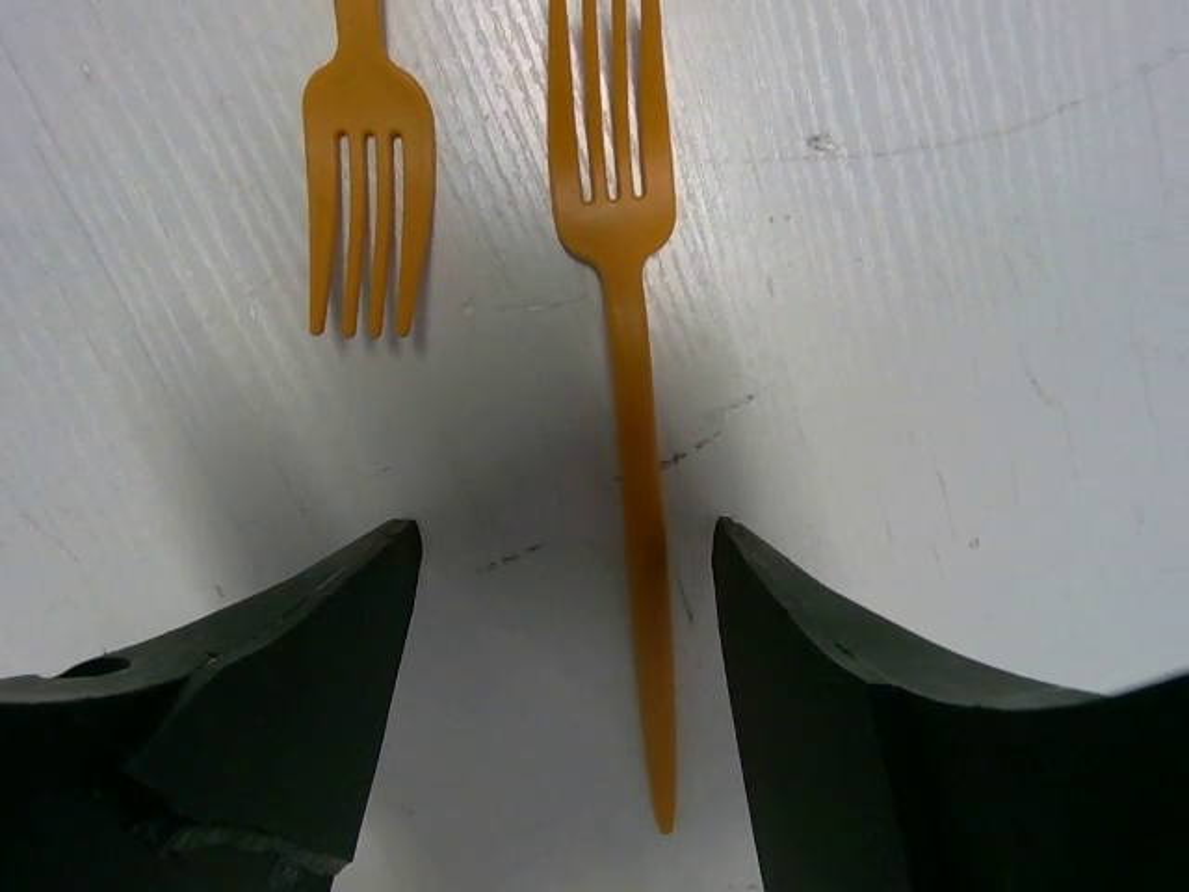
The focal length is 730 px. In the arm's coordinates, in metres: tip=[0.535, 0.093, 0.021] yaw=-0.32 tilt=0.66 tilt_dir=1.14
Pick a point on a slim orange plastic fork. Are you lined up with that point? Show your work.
Slim orange plastic fork: at (614, 233)
Going straight down, the gripper lands at: (563, 535)
Offset right in the picture ≈ 0.009 m
Offset up in the picture ≈ 0.060 m
Picture right, in the arm's axes = (cos(yaw), sin(yaw)) = (cos(-0.32), sin(-0.32)) = (0.949, -0.315)
Picture up, in the arm's axes = (-sin(yaw), cos(yaw)) = (0.315, 0.949)
Move = offset right * picture right + offset up * picture up = 0.009 * (0.949, -0.315) + 0.060 * (0.315, 0.949) = (0.027, 0.054) m
Target = tip + move = (0.535, 0.093) + (0.027, 0.054) = (0.562, 0.147) m
Length of the move = sqrt(0.027^2 + 0.054^2) = 0.060 m
Lined up (within 0.02 m)? 0.060 >= 0.02, so no
